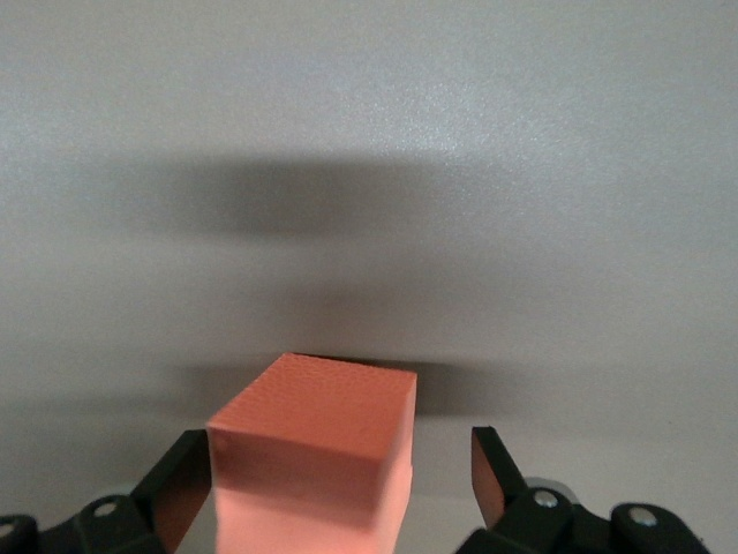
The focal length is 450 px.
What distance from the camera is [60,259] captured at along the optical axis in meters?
0.180

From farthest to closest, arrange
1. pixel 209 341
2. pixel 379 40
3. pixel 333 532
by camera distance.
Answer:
pixel 209 341, pixel 379 40, pixel 333 532

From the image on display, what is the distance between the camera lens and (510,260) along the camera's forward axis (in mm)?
177

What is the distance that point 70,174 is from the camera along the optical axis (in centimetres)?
17.3

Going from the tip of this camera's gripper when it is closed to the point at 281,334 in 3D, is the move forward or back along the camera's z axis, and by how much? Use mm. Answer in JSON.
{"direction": "forward", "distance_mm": 23}

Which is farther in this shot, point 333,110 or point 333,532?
point 333,110

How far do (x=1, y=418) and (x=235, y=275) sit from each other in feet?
0.418

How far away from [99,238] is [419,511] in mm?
182

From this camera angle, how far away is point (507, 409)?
0.627 feet

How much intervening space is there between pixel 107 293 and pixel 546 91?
0.189 metres

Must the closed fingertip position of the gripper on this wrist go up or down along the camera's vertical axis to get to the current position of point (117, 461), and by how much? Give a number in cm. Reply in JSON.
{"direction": "down", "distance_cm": 2.3}

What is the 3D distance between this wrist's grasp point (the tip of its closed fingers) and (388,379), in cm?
2.9

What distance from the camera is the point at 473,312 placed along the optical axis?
182 millimetres

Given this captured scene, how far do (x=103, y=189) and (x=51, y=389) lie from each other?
3.63 inches

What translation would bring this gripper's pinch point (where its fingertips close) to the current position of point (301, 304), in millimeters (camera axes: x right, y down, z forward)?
(-18, -49, 19)

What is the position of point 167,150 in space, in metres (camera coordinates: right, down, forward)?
(-0.078, -0.049, 0.170)

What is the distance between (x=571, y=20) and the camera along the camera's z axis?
15.7 centimetres

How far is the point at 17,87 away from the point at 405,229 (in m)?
0.155

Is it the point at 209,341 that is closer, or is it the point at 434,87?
the point at 434,87

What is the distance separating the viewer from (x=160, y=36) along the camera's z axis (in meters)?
0.161

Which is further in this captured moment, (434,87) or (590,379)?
(590,379)

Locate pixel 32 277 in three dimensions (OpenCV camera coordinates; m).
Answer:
(-0.140, -0.001, 0.182)

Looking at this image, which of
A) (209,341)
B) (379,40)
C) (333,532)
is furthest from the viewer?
(209,341)

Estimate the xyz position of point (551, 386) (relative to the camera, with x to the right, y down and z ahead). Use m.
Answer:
(0.076, 0.045, 0.188)

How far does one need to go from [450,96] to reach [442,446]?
0.144 metres

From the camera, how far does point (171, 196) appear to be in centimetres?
17.4

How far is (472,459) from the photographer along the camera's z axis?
5.94 inches
